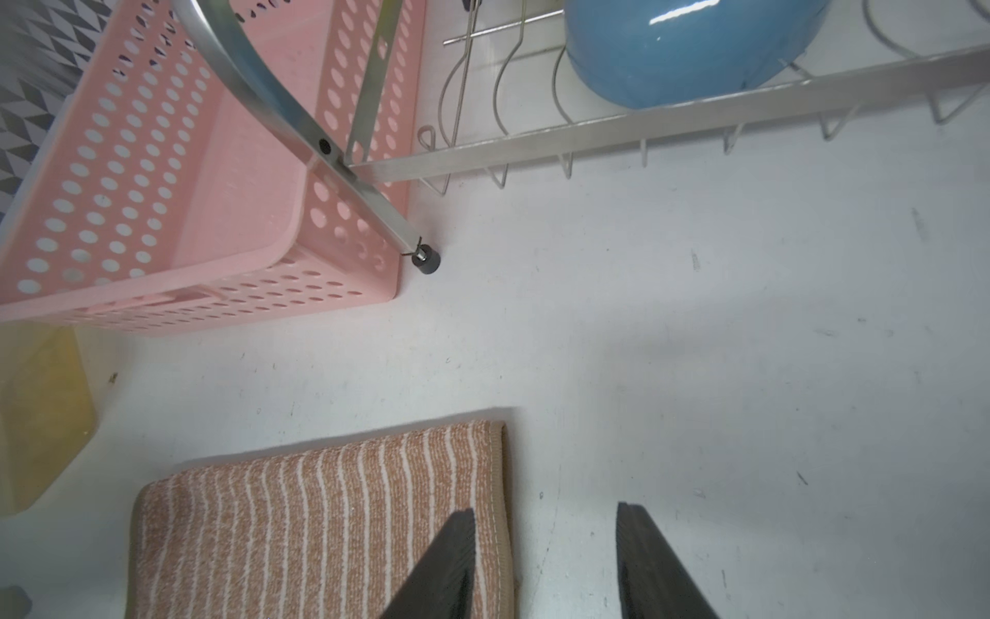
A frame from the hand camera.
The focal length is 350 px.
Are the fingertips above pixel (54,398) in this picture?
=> no
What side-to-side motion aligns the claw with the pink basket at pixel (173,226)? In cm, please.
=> 29.5 centimetres left
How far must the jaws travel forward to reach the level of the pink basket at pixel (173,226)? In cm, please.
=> 23.9 centimetres
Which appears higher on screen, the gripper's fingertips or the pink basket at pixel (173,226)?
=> the pink basket at pixel (173,226)
